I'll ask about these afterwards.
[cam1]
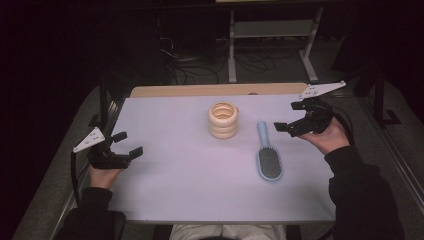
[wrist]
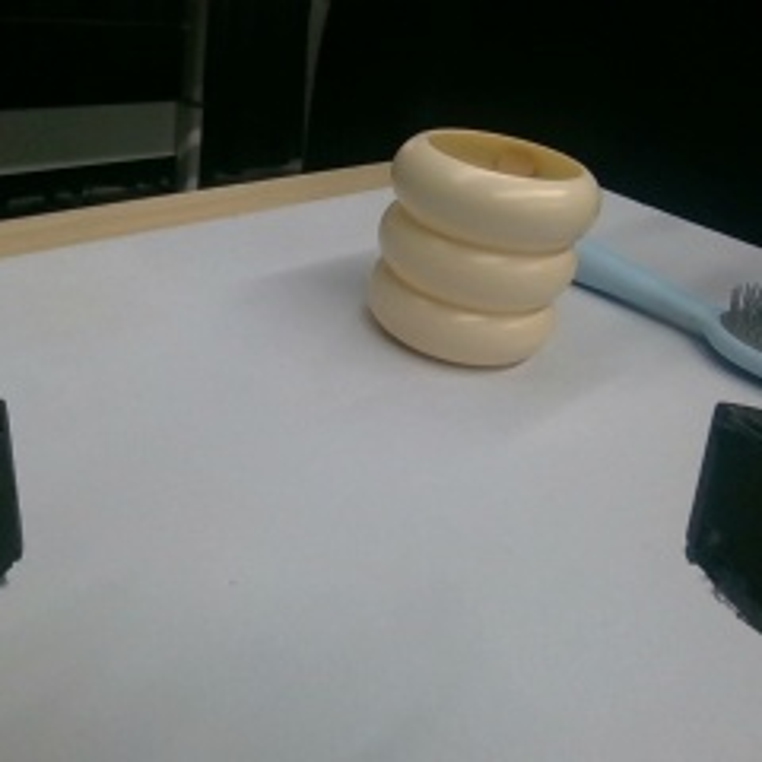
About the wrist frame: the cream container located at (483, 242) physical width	101mm
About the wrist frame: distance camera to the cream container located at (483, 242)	316mm
